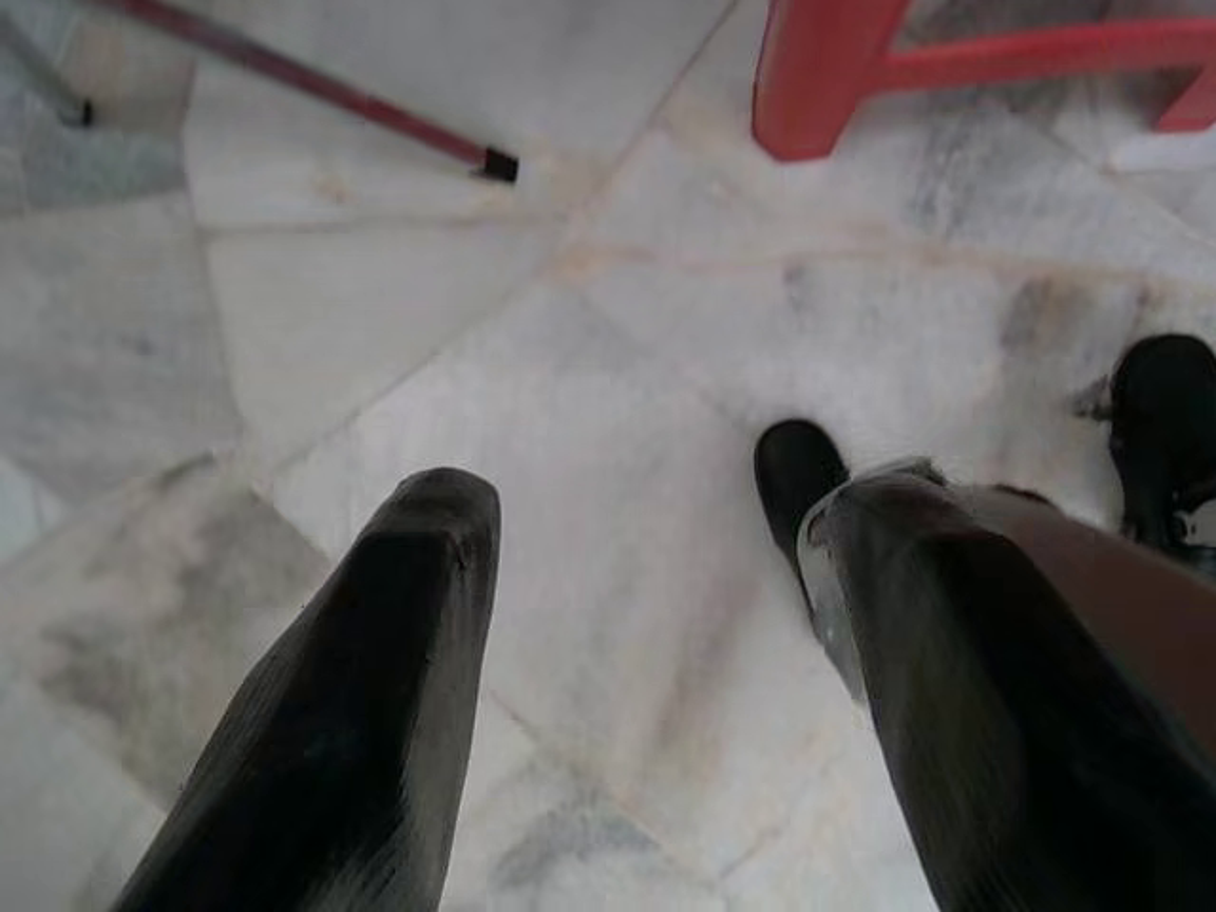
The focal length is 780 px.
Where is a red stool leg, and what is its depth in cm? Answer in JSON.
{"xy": [825, 46], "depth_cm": 45.6}
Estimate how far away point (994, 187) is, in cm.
60.3
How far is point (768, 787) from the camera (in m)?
0.639
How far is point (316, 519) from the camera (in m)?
0.686
